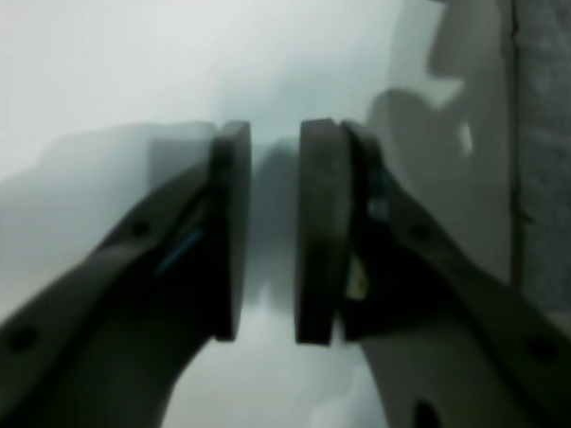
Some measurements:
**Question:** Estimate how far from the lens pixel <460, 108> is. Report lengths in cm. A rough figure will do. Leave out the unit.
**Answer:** 18

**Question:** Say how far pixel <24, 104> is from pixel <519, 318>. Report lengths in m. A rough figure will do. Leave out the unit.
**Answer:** 0.11

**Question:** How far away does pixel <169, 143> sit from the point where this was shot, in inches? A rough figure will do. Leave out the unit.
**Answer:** 5

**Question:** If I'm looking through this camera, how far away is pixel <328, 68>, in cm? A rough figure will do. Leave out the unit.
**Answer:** 15

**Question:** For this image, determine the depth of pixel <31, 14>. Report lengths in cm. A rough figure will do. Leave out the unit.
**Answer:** 12

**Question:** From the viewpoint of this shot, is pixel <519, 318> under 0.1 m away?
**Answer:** yes

